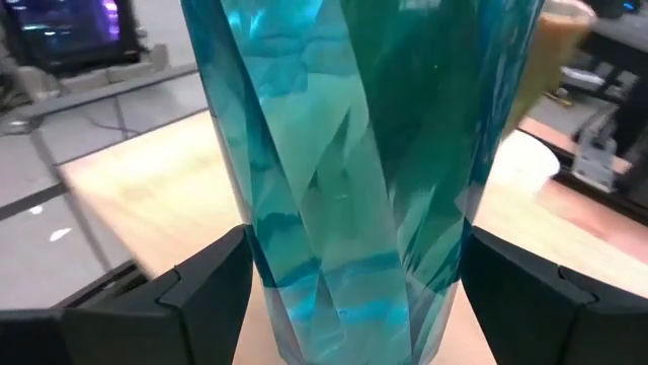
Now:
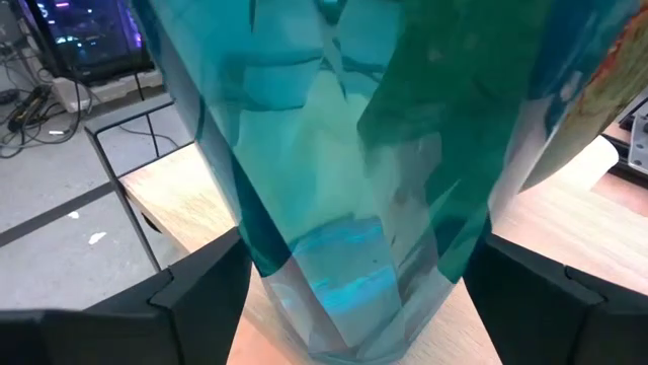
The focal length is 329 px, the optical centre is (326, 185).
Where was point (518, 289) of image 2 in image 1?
on the gripper
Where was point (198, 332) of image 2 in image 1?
on the gripper
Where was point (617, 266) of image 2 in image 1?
hidden
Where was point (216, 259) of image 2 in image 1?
on the gripper
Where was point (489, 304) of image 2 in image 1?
on the gripper
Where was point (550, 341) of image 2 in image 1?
on the gripper
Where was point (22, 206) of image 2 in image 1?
out of view
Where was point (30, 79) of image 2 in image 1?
out of view
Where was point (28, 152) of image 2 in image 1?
out of view
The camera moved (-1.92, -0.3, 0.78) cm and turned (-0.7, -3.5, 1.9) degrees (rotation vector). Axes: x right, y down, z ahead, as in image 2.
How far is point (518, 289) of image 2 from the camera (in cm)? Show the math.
Match in image 1: it moves with the camera, so can't triangulate
Estimated depth ~ 7.7 cm
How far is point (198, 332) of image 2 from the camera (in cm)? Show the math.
Match in image 1: it moves with the camera, so can't triangulate
Estimated depth ~ 7.0 cm
